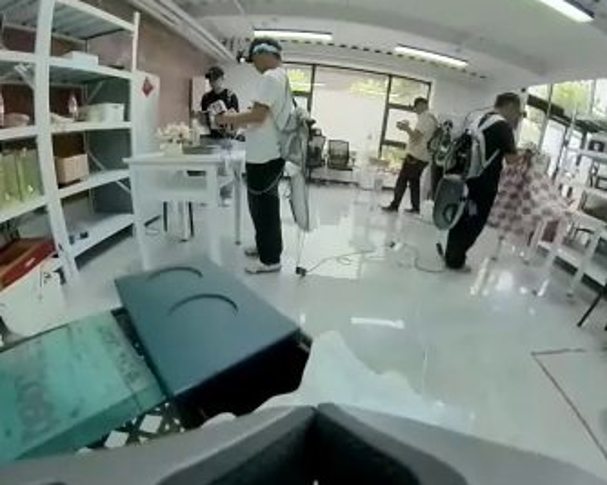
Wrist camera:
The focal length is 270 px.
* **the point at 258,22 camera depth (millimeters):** 3811
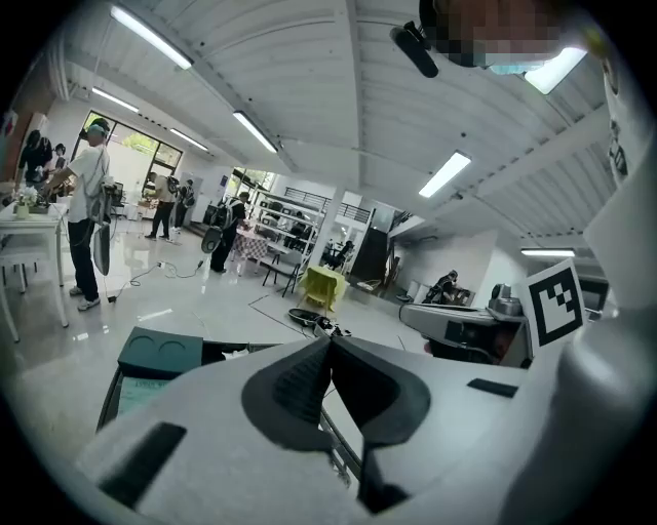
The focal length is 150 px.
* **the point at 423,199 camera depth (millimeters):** 3097
